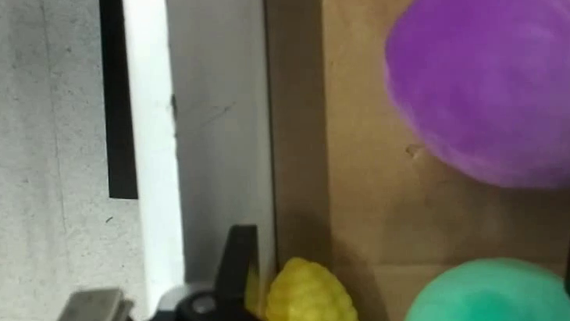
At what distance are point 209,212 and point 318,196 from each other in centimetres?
5.8

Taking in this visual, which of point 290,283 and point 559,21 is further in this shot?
point 290,283

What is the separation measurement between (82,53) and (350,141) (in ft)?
2.058

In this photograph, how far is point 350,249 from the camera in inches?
8.11

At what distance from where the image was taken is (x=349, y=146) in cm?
20.4

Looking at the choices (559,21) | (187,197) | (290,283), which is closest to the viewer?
(559,21)

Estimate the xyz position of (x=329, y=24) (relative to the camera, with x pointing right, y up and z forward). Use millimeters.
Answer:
(16, 47, 202)

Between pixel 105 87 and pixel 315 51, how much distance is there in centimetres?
56.5

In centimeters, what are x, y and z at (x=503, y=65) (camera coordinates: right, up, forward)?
(5.0, 2.2, 13.0)

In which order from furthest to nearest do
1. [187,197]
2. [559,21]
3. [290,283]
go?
[290,283]
[187,197]
[559,21]

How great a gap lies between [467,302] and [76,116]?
2.270ft

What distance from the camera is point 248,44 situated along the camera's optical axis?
0.191 m

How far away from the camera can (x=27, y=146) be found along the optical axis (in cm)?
79.2

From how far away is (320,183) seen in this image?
0.681 feet

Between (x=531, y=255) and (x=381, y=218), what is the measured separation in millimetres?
52

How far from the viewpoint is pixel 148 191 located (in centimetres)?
14.9

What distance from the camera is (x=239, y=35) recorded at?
0.602ft

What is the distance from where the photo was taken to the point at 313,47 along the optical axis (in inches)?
8.06

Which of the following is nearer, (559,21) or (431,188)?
(559,21)

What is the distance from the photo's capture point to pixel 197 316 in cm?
11.8

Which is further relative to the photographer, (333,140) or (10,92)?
(10,92)

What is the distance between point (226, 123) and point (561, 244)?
0.385 feet

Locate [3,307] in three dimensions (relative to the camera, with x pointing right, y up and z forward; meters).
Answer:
(-0.397, -0.209, 0.831)
